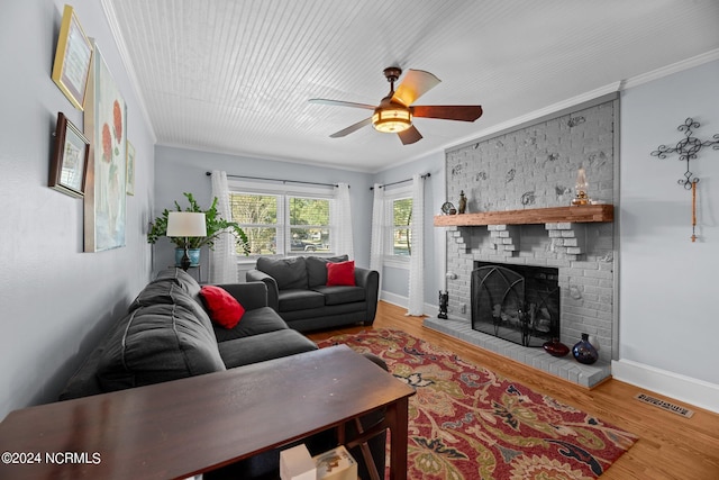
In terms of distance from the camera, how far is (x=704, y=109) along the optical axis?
2266 millimetres

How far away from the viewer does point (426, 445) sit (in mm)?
1833

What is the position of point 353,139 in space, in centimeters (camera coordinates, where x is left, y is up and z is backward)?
(8, 134, -414)

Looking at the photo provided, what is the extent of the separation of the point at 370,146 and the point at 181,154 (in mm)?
2742

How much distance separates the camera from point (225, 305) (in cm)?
250

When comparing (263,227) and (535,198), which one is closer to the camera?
(535,198)

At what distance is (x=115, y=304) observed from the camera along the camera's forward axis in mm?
1949

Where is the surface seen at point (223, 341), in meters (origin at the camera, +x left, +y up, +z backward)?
(1.04, -0.77, -2.35)

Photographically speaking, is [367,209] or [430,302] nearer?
[430,302]

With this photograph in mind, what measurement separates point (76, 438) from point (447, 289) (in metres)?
4.15

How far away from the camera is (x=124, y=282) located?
2.21 meters

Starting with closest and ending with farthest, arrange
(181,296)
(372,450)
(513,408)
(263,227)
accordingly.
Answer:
(372,450), (181,296), (513,408), (263,227)

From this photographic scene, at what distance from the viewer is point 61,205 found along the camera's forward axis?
1124 millimetres

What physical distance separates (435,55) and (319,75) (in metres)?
0.93

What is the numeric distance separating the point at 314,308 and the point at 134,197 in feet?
7.18

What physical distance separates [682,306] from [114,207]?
3.97 m

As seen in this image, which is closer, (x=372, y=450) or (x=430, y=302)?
(x=372, y=450)

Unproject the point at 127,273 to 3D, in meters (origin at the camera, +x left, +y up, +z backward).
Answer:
(1.76, -0.26, -2.34)

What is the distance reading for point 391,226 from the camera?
5680 mm

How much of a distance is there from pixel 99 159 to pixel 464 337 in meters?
3.57

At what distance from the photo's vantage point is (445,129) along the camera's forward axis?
3807 millimetres

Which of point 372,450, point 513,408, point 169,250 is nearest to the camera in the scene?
point 372,450

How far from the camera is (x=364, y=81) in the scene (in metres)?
2.64
